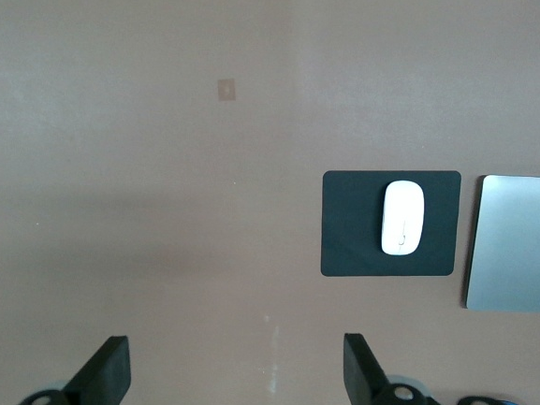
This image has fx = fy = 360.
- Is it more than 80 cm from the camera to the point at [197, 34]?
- No
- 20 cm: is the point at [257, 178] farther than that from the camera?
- Yes
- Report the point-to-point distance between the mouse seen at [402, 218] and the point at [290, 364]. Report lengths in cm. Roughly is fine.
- 29 cm
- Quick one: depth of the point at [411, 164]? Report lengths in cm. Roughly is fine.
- 54 cm
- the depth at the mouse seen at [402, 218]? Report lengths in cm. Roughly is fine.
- 55 cm
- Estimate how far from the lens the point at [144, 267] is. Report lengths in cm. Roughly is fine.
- 55 cm
